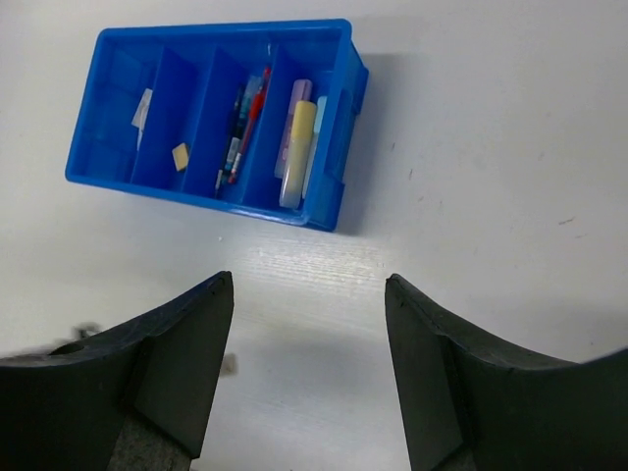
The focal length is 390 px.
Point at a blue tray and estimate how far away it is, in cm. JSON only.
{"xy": [194, 66], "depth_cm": 50.9}
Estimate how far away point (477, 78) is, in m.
0.39
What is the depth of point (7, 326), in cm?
61.1
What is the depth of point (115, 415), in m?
0.07
